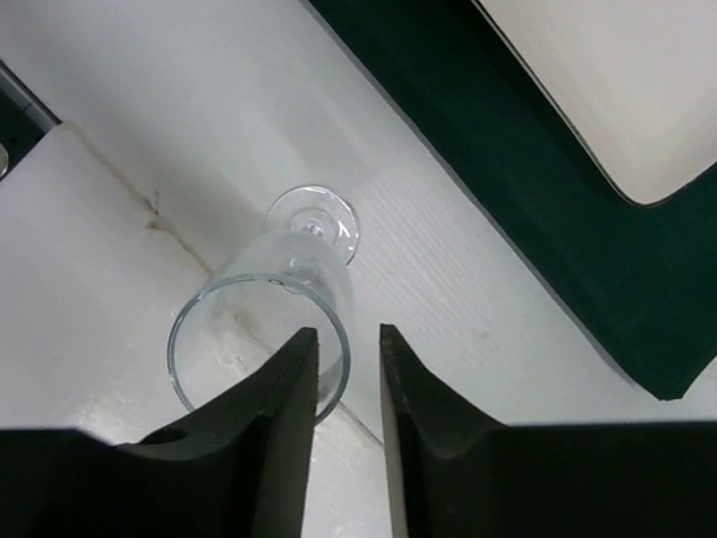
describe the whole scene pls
The camera looks down at a white surface with a visible seam, where a clear stemmed glass sits near two black gripper fingers. A dark green mat runs diagonally along the right, with a white, round-cornered flat item on top of it. Part of something dark with a metallic edge shows at the left.

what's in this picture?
A clear stemmed glass on a white surface, with black gripper fingers in front of it and a dark green mat with a pale tray-like item at the upper right.

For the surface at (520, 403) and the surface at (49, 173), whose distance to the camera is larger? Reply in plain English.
The more distant is the surface at (520, 403).

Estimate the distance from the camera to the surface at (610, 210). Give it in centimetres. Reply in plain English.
Approximately 35.3 centimetres.

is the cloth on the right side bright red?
No, it's dark green.

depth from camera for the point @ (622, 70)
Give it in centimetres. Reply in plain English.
Depth: 32.2 centimetres.

